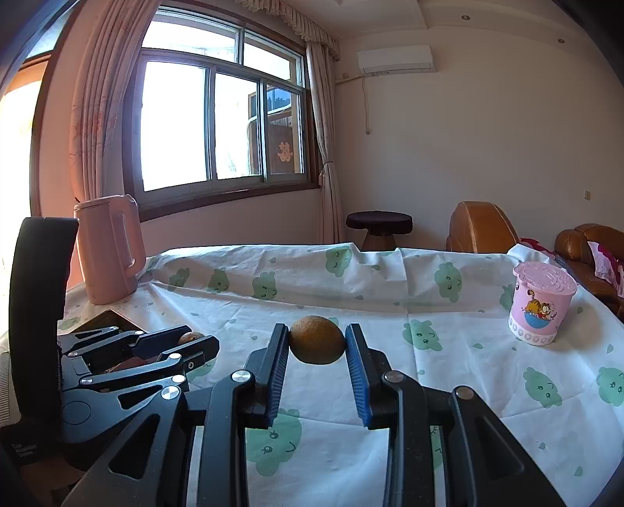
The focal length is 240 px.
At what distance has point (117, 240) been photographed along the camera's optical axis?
0.360m

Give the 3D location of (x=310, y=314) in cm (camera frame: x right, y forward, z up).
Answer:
(-0.6, 32.4, -6.3)

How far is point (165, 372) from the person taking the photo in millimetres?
103

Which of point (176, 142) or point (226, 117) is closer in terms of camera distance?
point (176, 142)

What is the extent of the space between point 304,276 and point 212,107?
1515 mm

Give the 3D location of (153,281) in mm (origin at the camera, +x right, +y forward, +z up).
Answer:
(-342, 423, -27)

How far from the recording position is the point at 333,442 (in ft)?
0.482

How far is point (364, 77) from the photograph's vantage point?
6.255ft

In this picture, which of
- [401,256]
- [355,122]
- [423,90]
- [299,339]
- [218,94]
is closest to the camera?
[299,339]

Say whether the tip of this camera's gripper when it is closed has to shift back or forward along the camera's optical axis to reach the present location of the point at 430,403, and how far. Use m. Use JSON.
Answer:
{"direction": "back", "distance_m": 0.064}

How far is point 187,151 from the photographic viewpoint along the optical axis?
120.2 cm

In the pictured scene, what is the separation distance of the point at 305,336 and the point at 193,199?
4.534 feet

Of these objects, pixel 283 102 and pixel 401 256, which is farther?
pixel 283 102

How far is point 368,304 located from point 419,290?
7.7 centimetres

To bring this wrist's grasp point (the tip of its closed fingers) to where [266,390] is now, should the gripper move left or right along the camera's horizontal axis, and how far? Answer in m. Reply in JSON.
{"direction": "left", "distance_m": 0.017}

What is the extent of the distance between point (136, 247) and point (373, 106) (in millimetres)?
2500

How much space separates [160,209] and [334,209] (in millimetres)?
1634

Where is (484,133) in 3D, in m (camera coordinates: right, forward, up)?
(1.578, 1.542, 1.263)

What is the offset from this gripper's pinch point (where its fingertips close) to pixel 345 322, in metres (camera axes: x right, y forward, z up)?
(0.039, 0.176, -0.033)

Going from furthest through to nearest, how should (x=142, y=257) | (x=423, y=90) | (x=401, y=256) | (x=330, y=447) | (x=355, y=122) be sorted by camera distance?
1. (x=355, y=122)
2. (x=423, y=90)
3. (x=142, y=257)
4. (x=401, y=256)
5. (x=330, y=447)

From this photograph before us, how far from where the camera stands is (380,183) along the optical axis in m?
2.274

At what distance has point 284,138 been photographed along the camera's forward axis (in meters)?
1.971

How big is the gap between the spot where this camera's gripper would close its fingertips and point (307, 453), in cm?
10.0

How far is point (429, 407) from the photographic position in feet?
0.206

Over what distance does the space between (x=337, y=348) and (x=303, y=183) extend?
7.088ft

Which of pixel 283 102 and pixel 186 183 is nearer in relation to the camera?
pixel 186 183

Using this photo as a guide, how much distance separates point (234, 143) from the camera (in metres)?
1.518
